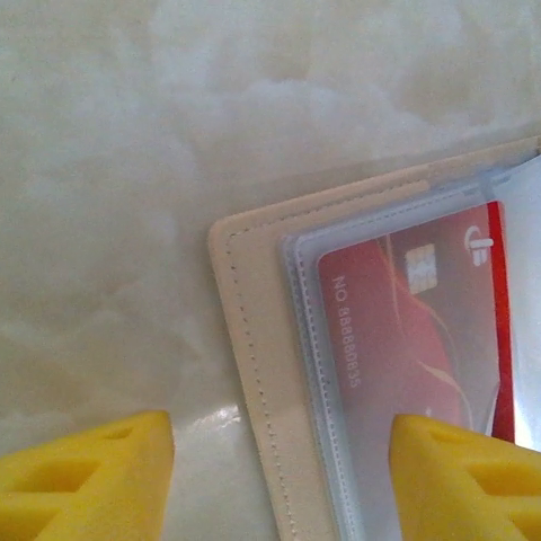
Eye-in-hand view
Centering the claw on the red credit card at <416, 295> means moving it 3.7 centimeters to the right and 1.3 centimeters up.
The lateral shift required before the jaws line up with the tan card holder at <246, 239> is 0.8 centimeters to the left.
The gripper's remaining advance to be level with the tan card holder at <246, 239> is 2.3 centimeters.
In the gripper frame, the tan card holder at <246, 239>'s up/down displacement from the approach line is 3.6 centimeters up.
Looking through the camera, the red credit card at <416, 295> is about 12.1 centimeters away.
